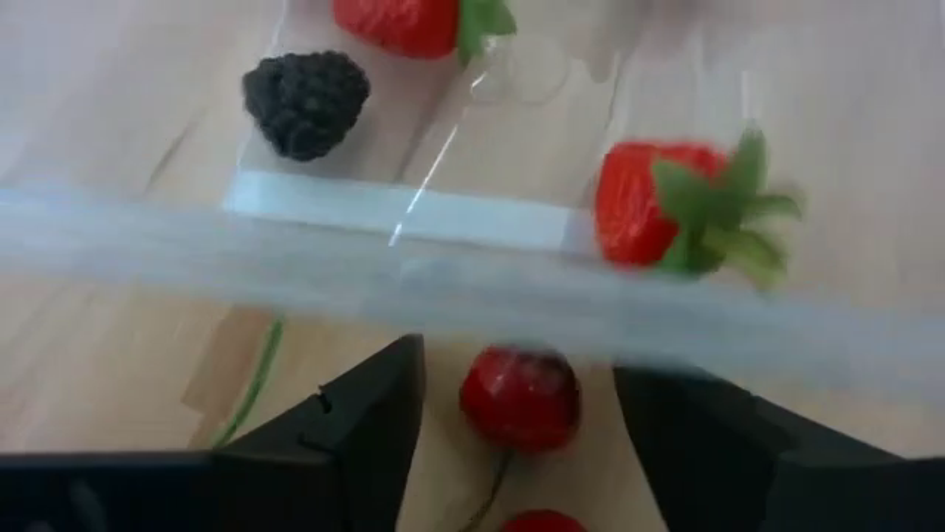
Q: To move the dark blackberry farther from the frame's centre, would a right or left pan of the camera help?
a. left
b. right
A: b
Q: Suppose someone pokes the dark blackberry so it slides right in the picture; does it go toward the centre or away from the centre of the frame?
a. away from the centre
b. toward the centre
A: b
